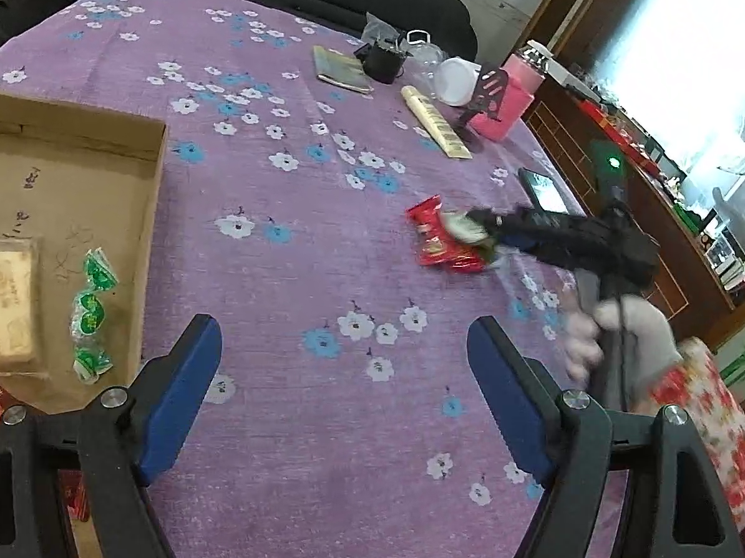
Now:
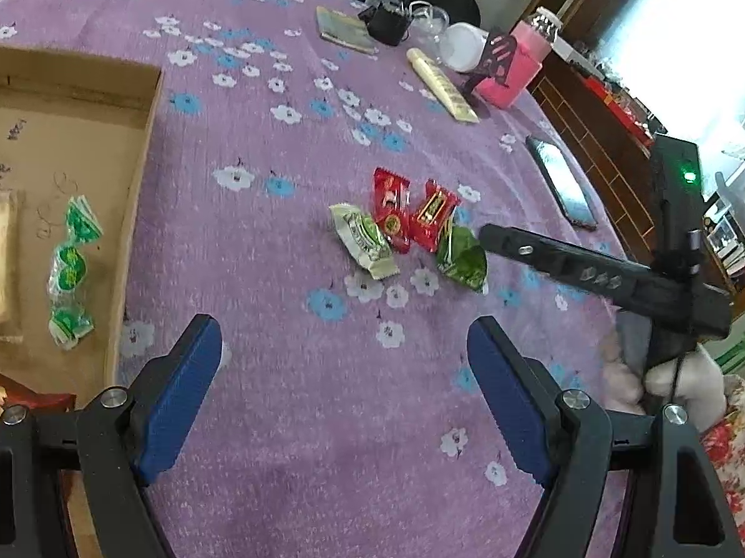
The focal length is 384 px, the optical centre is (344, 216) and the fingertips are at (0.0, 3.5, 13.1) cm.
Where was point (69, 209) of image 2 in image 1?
[87, 260]
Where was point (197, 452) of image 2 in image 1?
[205, 472]
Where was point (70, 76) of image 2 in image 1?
[79, 127]
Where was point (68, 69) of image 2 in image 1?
[77, 120]
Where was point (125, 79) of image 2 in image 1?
[132, 132]
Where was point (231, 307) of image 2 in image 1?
[234, 345]
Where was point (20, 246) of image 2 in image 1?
[42, 290]
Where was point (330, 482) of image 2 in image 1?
[323, 500]
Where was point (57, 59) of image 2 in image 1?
[66, 111]
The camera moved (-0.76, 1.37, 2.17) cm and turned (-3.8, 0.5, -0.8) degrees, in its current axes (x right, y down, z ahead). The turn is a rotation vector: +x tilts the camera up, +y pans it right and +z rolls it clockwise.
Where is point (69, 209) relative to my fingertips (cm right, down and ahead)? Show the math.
Match in image 1: (87, 260)
Lens distortion: too large to triangulate
Depth ≈ 15.0 cm
Right of the camera ≈ -13.2 cm
Down from the camera ≈ -0.3 cm
Offset = (right, down, depth) - fingertips = (-13.2, -0.3, 15.0) - (0.0, 3.5, 13.1) = (-13.2, -3.8, 1.9) cm
Is that point where the fingertips would close? no
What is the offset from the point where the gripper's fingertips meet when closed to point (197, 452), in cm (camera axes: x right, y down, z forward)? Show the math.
Match in image 1: (205, 472)
Lens distortion: too large to triangulate
Depth ≈ 13.3 cm
Right of the camera ≈ -6.3 cm
Down from the camera ≈ 10.1 cm
Offset = (right, down, depth) - fingertips = (-6.3, 10.1, 13.3) - (0.0, 3.5, 13.1) = (-6.3, 6.6, 0.2) cm
Is that point where the fingertips would close? no
